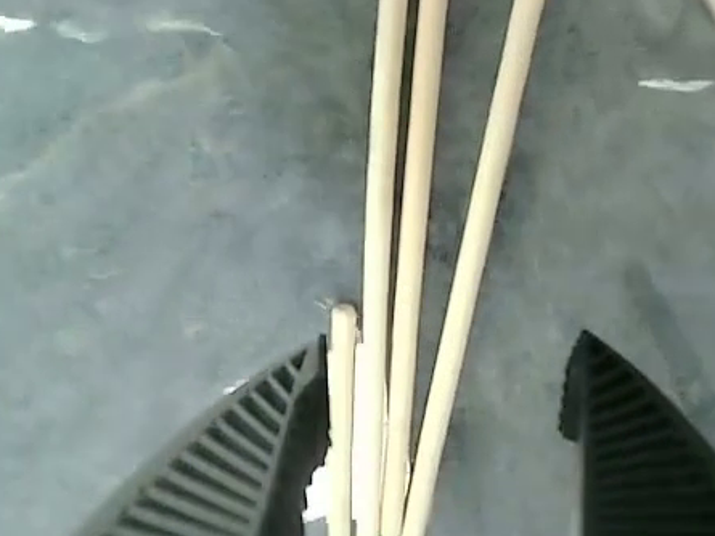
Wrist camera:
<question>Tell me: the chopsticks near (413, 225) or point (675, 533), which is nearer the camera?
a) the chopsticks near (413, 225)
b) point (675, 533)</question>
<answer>b)</answer>
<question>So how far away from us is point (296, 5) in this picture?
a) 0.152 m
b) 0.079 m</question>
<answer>a)</answer>
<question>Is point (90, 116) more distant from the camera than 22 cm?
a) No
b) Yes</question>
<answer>a)</answer>
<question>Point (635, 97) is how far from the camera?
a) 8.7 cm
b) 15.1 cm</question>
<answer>b)</answer>
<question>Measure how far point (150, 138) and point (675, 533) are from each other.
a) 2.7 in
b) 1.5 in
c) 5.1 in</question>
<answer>c)</answer>
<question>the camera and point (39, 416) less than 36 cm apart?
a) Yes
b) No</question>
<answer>a)</answer>
